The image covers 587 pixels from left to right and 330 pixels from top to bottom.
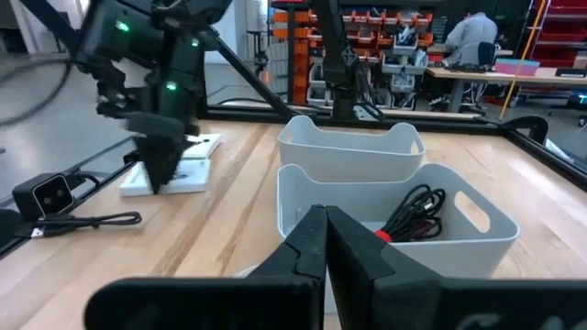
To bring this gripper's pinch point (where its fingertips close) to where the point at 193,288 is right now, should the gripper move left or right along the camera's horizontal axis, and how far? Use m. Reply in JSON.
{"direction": "left", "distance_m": 0.022}

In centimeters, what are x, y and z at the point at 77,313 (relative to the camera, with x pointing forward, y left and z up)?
(24.9, 18.3, -12.5)

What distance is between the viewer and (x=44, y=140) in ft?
8.28

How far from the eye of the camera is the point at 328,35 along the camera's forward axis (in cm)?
58.9

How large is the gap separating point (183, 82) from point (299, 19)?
2.09 meters

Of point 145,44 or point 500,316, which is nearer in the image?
point 500,316

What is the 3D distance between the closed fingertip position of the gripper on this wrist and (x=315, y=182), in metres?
0.23

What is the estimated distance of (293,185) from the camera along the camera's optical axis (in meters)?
0.34

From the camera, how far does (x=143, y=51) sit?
0.35 meters

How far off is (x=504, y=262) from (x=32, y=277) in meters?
0.47

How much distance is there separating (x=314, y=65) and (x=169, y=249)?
206.9cm

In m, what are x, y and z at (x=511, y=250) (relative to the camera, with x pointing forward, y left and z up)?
(0.327, -0.240, -0.095)

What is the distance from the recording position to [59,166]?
2142mm

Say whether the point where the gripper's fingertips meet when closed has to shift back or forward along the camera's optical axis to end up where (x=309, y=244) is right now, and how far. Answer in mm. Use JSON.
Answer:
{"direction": "back", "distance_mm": 37}

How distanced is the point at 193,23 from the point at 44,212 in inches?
11.12

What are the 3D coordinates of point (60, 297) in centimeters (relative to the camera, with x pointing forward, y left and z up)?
(26.3, 20.9, -11.8)

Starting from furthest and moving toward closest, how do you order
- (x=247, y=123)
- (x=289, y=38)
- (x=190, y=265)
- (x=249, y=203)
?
1. (x=289, y=38)
2. (x=247, y=123)
3. (x=249, y=203)
4. (x=190, y=265)

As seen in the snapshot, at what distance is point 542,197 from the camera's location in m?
0.43

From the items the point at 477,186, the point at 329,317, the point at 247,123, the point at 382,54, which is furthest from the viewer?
the point at 382,54

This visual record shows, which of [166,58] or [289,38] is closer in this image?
[166,58]

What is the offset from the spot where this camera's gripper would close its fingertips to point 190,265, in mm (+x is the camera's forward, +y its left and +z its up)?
(192, 117, -83)

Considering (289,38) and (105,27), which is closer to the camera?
(105,27)

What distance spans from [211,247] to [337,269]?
268 millimetres

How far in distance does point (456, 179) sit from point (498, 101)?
3.94 metres

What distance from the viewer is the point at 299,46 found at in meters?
2.25

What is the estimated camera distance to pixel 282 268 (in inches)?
2.41

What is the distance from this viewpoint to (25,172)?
6.729 ft
